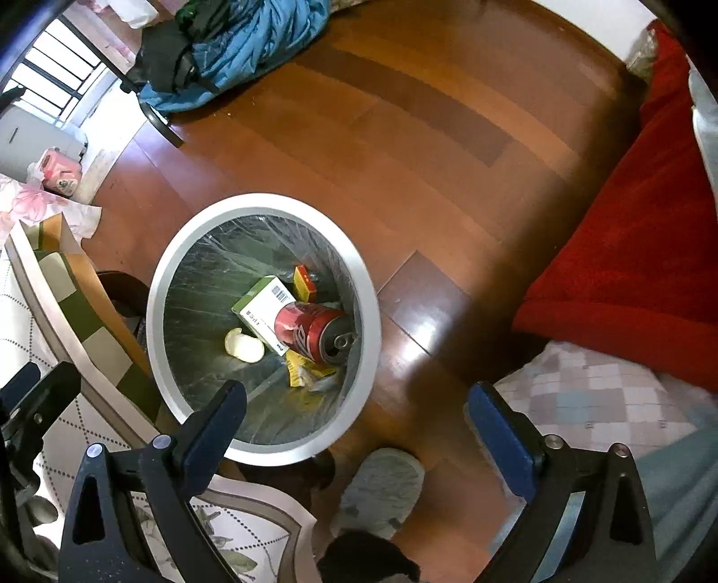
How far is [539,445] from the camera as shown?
0.06m

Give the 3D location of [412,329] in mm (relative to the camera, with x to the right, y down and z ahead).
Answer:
(94, 44, 465)

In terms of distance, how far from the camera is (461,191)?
467mm

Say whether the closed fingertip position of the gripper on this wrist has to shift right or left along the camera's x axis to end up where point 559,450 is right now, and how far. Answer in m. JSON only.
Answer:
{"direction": "right", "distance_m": 0.059}

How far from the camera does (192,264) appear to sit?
25.8 centimetres

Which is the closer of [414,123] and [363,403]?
[363,403]

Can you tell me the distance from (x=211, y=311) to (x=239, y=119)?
1.795 ft

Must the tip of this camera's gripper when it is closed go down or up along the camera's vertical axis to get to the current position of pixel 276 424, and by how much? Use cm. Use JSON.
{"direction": "down", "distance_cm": 8.9}

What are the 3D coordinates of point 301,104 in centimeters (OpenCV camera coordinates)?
(-13.4, -47.5, 52.6)

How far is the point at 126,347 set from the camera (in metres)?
0.31

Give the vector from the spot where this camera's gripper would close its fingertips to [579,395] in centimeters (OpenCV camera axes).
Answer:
(15.7, 2.9, 1.3)

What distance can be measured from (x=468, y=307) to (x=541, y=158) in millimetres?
388

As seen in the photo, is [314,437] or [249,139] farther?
[249,139]

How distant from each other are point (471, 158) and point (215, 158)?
0.59m

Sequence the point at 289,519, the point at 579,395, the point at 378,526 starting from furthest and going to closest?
the point at 378,526, the point at 289,519, the point at 579,395

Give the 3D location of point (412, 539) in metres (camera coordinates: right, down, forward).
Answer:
(0.120, 0.517, 0.436)

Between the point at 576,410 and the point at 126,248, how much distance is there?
95.4 centimetres

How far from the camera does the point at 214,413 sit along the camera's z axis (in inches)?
3.19

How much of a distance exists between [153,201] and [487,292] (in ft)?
2.75

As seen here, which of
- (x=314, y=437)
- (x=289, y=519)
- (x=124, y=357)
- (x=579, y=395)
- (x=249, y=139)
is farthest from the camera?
(x=249, y=139)

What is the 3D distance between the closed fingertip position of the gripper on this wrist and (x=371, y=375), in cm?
7.3

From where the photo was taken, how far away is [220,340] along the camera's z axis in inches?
13.24

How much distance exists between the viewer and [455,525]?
16.76 inches

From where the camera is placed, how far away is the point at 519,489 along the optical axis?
0.06m

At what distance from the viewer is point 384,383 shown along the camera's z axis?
0.47 metres

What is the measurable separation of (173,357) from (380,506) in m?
0.39

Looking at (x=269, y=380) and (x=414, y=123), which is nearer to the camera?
(x=269, y=380)
